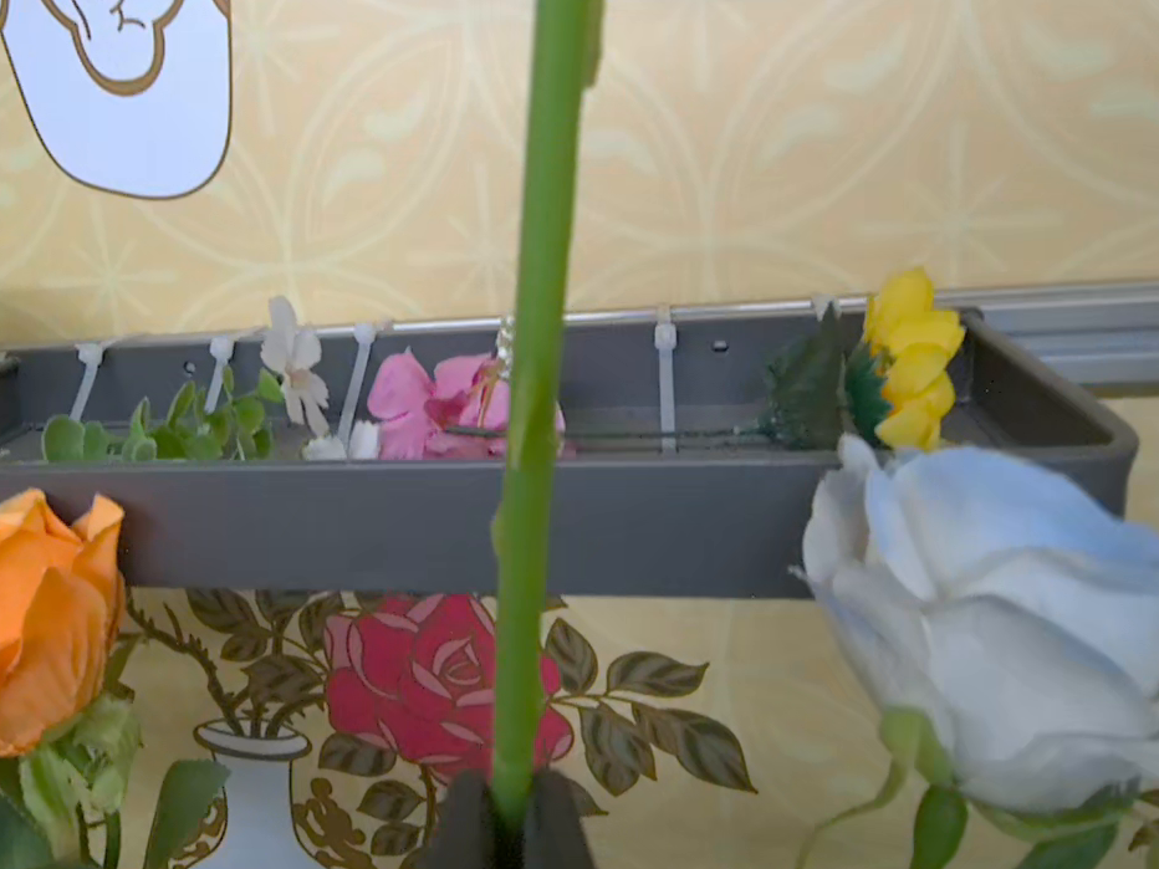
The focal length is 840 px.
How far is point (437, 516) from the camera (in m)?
0.216
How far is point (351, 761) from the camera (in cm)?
44.2
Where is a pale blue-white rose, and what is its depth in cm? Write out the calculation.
Position in the image: (1083, 659)
Edge pixels: (981, 800), (1143, 527)
Apparent size = √((1143 - 981)² + (800 - 527)²) = 317 px
Actual size ≈ 5.0 cm
Distance from the camera = focal length × actual size / apparent size = 840 × 5.0 / 317 = 13.2 cm
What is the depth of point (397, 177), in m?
0.366
